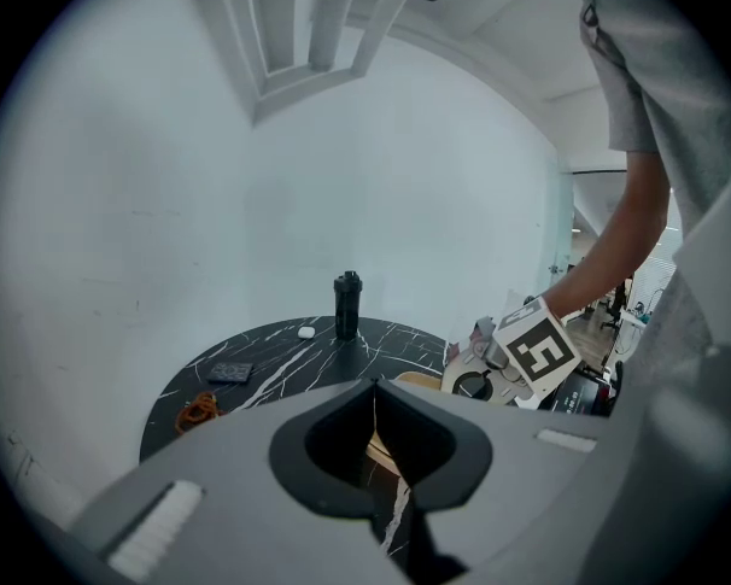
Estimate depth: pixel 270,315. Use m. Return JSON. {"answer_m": 0.921}
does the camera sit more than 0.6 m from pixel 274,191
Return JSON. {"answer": true}
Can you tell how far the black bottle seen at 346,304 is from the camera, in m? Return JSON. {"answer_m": 0.547}
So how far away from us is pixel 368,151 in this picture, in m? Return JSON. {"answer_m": 0.799}
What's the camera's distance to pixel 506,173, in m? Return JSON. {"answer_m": 0.973}
